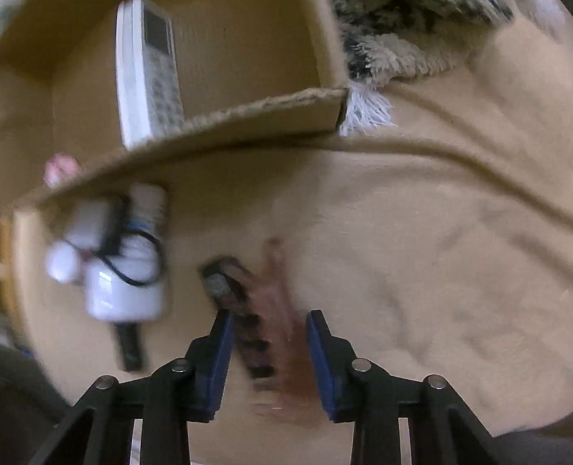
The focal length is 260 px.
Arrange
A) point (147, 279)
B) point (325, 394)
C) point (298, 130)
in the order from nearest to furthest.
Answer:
1. point (325, 394)
2. point (298, 130)
3. point (147, 279)

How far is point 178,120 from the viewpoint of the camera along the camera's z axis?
141 mm

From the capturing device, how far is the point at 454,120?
11.8 centimetres

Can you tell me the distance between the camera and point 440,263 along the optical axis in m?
0.117

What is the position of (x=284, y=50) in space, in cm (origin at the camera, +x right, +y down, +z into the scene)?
(0.1, -11.3, 12.9)

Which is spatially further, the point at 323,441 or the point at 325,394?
the point at 323,441

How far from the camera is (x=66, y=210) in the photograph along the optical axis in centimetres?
17.7

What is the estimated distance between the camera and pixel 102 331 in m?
0.161

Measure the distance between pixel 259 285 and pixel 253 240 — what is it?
2.5 cm

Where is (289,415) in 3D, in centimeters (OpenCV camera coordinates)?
(0.4, 11.1, 12.8)

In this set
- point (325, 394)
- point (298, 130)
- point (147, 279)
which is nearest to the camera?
point (325, 394)

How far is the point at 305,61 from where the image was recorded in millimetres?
129

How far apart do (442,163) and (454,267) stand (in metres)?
0.056

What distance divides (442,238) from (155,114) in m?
0.169

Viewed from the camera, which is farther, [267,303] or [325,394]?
[267,303]

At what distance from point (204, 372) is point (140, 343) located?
0.117 meters

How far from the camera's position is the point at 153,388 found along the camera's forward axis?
5.8 cm

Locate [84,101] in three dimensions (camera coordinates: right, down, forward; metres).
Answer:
(-0.186, -0.131, 0.162)

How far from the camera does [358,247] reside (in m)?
0.127

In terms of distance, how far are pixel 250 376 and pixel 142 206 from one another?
0.122m

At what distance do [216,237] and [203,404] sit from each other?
9.9 centimetres

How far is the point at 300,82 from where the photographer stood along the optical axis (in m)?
0.133

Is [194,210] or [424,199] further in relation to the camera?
[194,210]
